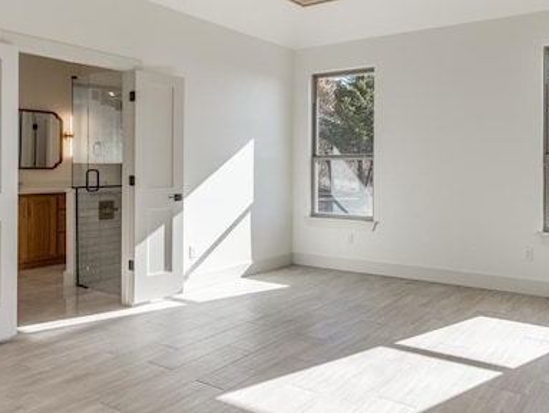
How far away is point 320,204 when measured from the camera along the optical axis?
23.1ft

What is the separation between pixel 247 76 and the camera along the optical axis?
6.28 metres

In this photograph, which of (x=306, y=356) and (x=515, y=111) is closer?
(x=306, y=356)

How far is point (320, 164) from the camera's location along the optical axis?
700cm

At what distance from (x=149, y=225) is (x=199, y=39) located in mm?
2167

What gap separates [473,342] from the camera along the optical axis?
13.1 ft

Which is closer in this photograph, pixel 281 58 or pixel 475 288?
pixel 475 288

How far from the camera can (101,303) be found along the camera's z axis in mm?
5248

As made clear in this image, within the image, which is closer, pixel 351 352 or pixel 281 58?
pixel 351 352

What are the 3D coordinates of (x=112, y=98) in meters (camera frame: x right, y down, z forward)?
(-1.90, -1.29, 5.98)

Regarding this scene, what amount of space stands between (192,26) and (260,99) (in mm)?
1363

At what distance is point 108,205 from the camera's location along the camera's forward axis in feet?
20.1

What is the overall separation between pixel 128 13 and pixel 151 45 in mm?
380

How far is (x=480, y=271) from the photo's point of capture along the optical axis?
5639 mm

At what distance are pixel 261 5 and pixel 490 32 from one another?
266 cm

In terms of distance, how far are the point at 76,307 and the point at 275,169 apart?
118 inches

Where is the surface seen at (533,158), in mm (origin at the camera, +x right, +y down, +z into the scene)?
(2774, -515, 5210)

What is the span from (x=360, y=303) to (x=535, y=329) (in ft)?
5.26

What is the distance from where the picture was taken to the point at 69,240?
5994mm

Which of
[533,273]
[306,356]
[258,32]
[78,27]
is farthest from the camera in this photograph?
[258,32]

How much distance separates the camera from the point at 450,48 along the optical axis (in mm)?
5639

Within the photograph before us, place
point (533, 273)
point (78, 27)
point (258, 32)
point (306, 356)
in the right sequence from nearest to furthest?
point (306, 356) → point (78, 27) → point (533, 273) → point (258, 32)

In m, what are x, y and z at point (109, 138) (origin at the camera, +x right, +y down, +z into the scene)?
(-1.94, -0.82, 6.04)
